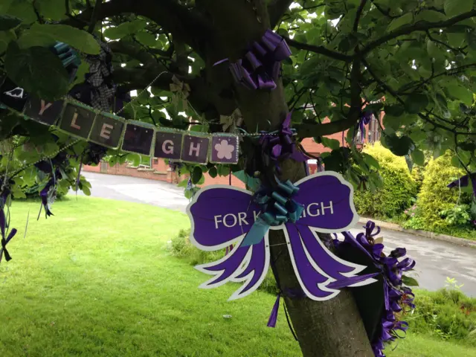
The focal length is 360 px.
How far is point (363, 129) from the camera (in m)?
1.745
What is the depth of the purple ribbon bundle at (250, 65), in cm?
118.4
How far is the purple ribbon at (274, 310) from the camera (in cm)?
142.5
